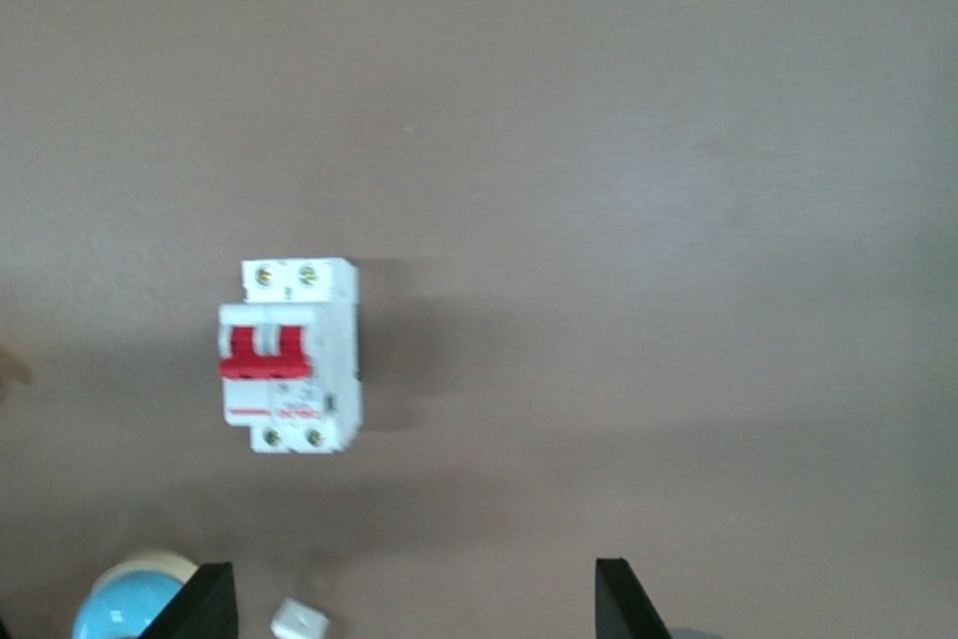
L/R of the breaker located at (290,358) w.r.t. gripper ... left
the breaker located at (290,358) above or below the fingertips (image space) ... above
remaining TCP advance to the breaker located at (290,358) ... 0.06 meters
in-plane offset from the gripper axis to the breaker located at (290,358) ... left 0.05 meters, up 0.05 meters
